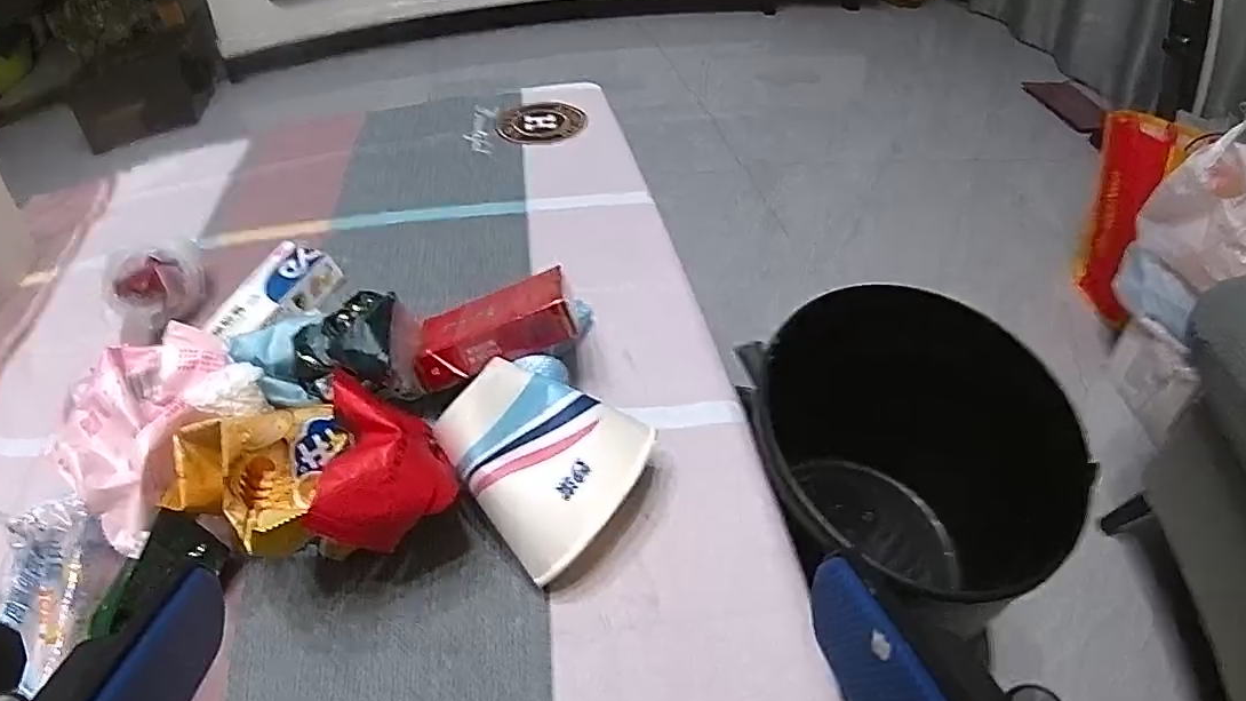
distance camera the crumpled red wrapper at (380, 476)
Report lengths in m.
0.276 metres
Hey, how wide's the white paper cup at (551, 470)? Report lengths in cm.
8.6 centimetres
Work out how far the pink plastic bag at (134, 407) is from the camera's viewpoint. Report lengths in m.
0.326 metres
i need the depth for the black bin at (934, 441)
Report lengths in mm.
441 millimetres
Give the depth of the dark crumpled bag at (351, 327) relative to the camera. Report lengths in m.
0.334 metres
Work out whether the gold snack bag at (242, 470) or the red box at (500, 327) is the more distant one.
The red box
